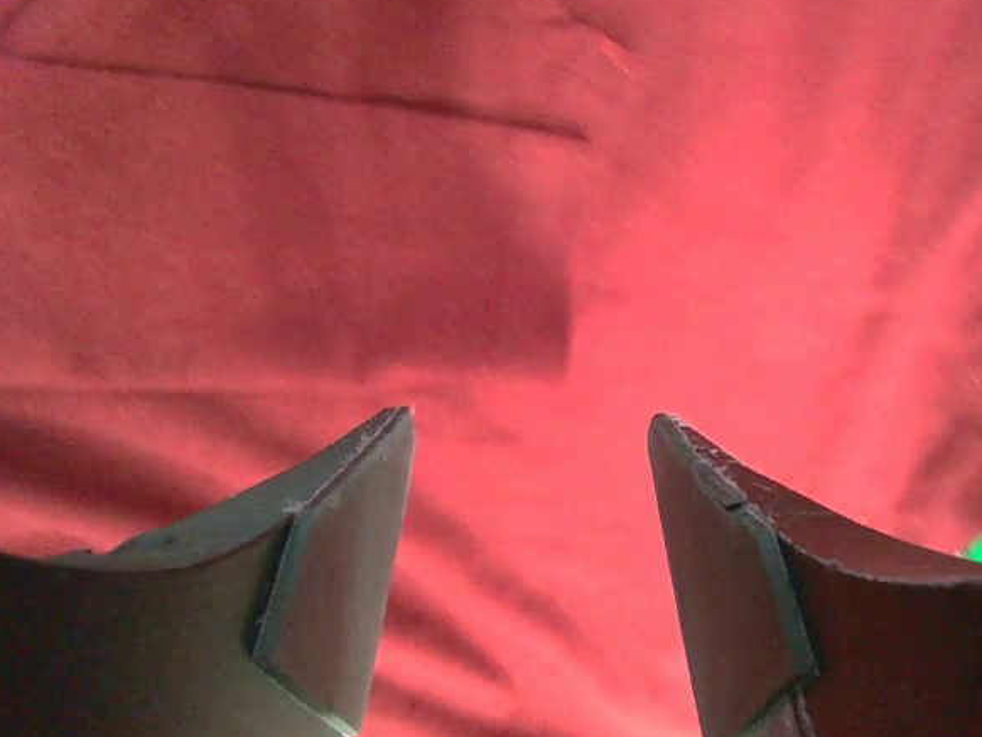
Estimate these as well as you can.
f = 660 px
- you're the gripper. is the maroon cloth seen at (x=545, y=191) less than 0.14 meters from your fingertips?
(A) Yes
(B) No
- (A)
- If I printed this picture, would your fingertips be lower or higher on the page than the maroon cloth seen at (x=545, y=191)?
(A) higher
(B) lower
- (B)
